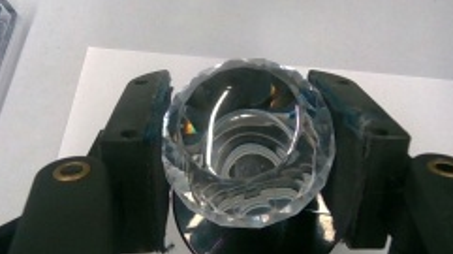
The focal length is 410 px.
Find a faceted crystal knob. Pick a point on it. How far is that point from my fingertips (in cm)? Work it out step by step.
Where the fingertips would meet: pixel (236, 116), depth: about 10.8 cm
Faceted crystal knob: pixel (247, 125), depth: about 9.4 cm
Forward = object depth - fingertip depth = 9.4 - 10.8 = -1.4 cm
Right of the fingertips: about 0.2 cm
Down from the fingertips: about 0.3 cm
Straight-line distance = sqrt(forward^2 + right^2 + down^2) = sqrt((-1.4)^2 + 0.2^2 + 0.3^2) = 1.4 cm
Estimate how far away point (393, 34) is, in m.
0.15
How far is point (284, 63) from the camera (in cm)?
15.4
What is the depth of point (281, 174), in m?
0.09
